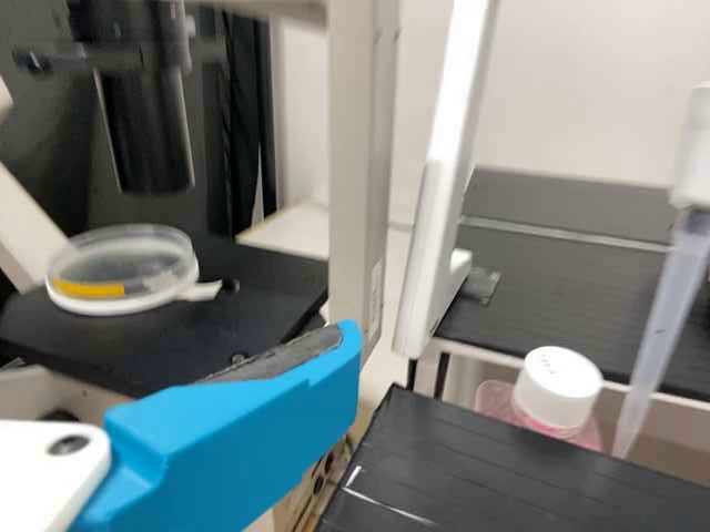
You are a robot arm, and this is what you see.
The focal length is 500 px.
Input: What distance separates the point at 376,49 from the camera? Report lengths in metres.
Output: Approximately 0.222 metres
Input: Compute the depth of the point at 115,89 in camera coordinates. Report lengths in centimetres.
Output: Approximately 26.9 centimetres
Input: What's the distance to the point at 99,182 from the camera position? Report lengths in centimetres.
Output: Approximately 85.3 centimetres
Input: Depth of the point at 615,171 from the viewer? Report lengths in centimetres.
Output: Approximately 84.1 centimetres
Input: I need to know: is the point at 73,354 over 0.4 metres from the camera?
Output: No
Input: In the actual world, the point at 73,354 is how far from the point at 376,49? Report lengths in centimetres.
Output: Approximately 23.2 centimetres
